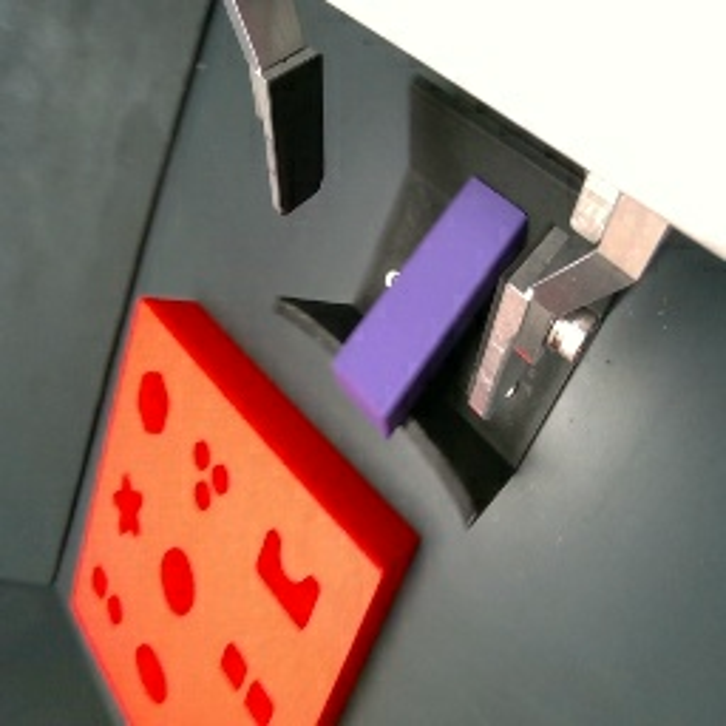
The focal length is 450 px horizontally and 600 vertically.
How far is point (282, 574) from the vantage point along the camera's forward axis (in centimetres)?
27.7

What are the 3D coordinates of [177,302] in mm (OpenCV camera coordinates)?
(-138, -37, 345)

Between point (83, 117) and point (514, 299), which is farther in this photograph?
point (83, 117)

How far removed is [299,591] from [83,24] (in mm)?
341

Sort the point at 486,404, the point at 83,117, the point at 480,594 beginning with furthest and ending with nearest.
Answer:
the point at 83,117
the point at 480,594
the point at 486,404

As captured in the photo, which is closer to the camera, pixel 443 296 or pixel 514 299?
pixel 514 299

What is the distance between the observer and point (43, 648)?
46.3 cm

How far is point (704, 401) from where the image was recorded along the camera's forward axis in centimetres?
19.1

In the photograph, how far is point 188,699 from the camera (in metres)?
0.31

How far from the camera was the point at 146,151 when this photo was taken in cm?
36.3

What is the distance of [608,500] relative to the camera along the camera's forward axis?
0.695ft

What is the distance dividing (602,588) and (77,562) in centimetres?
50.1

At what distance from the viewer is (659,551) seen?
0.662 ft

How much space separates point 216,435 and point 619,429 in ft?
0.74

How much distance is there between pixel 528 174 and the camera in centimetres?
19.5

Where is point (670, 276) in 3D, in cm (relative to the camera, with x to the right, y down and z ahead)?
(14.1, -3.0, 19.7)

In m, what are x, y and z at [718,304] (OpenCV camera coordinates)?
(0.156, -0.020, 0.188)

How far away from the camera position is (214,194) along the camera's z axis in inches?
13.74

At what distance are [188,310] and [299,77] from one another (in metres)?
0.22

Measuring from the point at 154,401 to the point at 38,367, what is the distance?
16.9cm

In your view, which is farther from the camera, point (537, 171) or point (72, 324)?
point (72, 324)

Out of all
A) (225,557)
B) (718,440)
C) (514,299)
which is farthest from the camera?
(225,557)

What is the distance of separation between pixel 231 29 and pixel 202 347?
0.603ft
